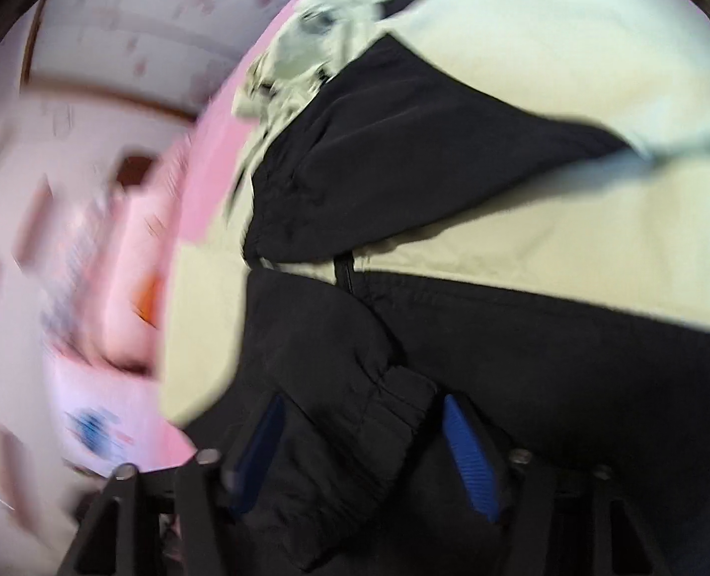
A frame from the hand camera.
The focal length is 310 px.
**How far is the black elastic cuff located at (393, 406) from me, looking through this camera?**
Looks like 11.0 centimeters.

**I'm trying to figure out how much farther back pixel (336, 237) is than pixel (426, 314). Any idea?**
Just about 4.5 centimeters.

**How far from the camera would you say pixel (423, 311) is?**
Approximately 11.8 centimeters.

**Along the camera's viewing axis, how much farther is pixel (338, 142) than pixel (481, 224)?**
Roughly 6.9 centimeters farther from the camera.

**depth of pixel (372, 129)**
Close to 15.6 centimeters.

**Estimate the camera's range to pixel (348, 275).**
That's 15.4 centimeters.

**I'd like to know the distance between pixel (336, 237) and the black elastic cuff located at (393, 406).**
Roughly 9.2 centimeters.

